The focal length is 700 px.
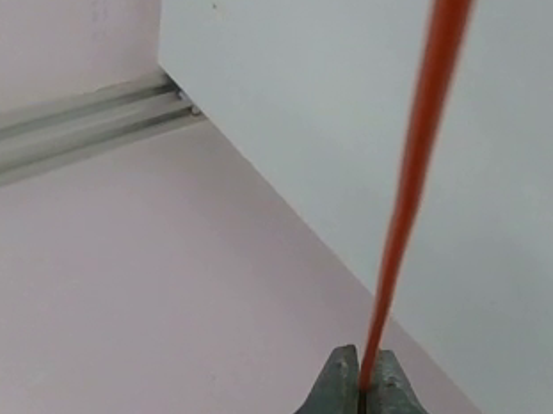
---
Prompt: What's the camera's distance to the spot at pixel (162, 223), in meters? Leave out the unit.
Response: 0.462

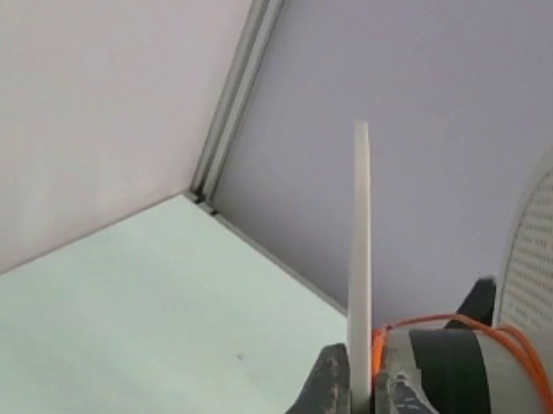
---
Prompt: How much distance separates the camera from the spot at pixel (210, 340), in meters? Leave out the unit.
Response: 0.800

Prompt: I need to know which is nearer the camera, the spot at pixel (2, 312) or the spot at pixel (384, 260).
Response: spot at pixel (2, 312)

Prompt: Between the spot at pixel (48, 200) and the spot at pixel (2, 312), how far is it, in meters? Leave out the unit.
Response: 0.131

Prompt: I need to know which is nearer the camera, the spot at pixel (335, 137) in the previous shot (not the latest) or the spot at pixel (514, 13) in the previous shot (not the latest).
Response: spot at pixel (514, 13) in the previous shot (not the latest)

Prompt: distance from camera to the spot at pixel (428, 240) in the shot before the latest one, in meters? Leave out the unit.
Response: 0.345

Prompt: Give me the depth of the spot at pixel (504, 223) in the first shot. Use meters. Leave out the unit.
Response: 0.300

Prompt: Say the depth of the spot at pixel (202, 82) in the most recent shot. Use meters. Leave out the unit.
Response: 0.918

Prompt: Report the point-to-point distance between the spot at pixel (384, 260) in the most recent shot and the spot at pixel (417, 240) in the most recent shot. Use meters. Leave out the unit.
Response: 0.059

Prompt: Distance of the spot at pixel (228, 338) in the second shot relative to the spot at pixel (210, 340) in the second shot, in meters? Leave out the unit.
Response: 0.022

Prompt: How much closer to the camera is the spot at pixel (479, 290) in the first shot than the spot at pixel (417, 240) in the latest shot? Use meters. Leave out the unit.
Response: 0.579

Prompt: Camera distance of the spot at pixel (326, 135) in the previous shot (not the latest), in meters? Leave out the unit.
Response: 0.382

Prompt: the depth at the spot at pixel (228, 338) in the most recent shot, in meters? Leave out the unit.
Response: 0.811

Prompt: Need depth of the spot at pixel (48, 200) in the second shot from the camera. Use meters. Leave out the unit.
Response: 0.797

